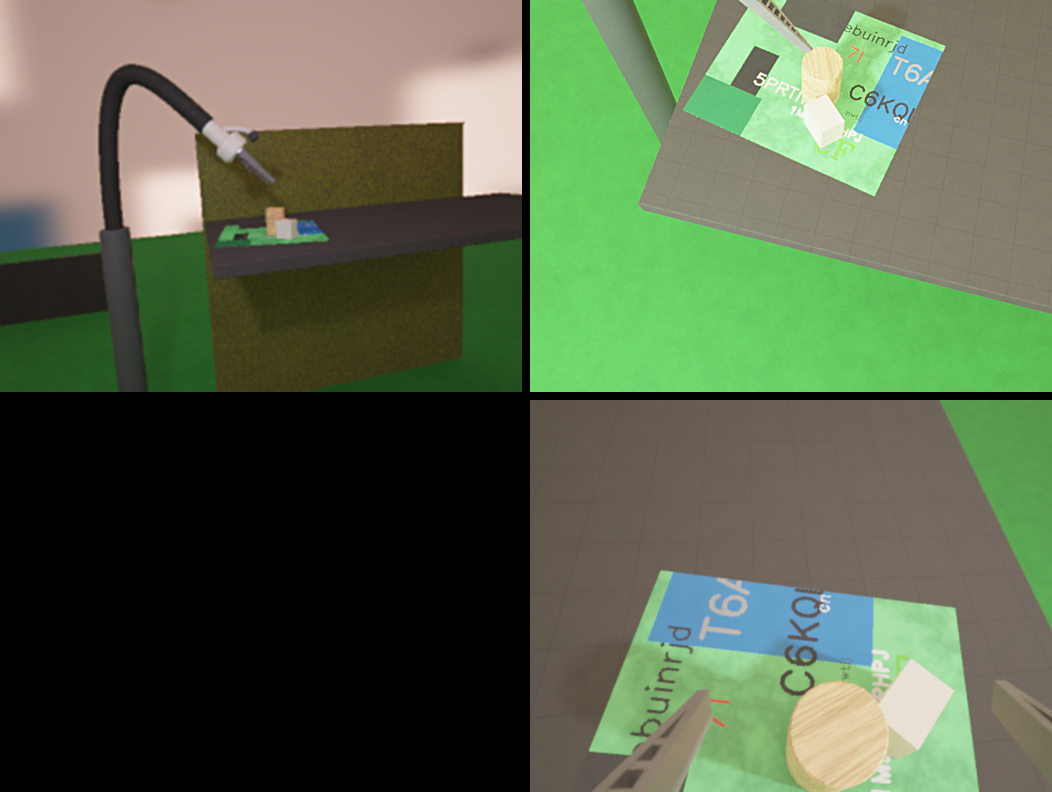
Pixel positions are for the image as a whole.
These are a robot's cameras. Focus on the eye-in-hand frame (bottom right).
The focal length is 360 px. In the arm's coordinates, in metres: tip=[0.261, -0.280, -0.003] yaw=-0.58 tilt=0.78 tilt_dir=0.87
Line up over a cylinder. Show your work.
Cylinder: at (836, 738)
Spot straight below the gripper: (827, 738)
Offset right in the picture ≈ 0.004 m
Offset up in the picture ≈ 0.001 m
Picture right, in the arm's axes = (cos(yaw), sin(yaw)) = (cos(-0.58), sin(-0.58)) = (0.836, -0.548)
Picture up, in the arm's axes = (-sin(yaw), cos(yaw)) = (0.548, 0.836)
Move = offset right × picture right + offset up × picture up = 0.004 × (0.836, -0.548) + 0.001 × (0.548, 0.836) = (0.004, -0.001) m
Goal = tip + move = (0.261, -0.280) + (0.004, -0.001) = (0.265, -0.281) m
Length of the move = √(0.004² + (-0.001)²) = 0.004 m
Already lined up (within 0.02 m)? 0.004 < 0.02, so yes
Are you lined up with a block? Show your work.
Block: at (912, 708)
Spot straight below the gripper: (827, 738)
Offset right in the picture ≈ 0.056 m
Offset up in the picture ≈ 0.021 m
Picture right, in the arm's axes = (cos(yaw), sin(yaw)) = (cos(-0.58), sin(-0.58)) = (0.836, -0.548)
Picture up, in the arm's axes = (-sin(yaw), cos(yaw)) = (0.548, 0.836)
Move = offset right × picture right + offset up × picture up = 0.056 × (0.836, -0.548) + 0.021 × (0.548, 0.836) = (0.058, -0.013) m
Goal = tip + move = (0.261, -0.280) + (0.058, -0.013) = (0.319, -0.293) m
Length of the move = √(0.058² + (-0.013)²) = 0.059 m
Lined up (within 0.02 m)? 0.059 ≥ 0.02, so no
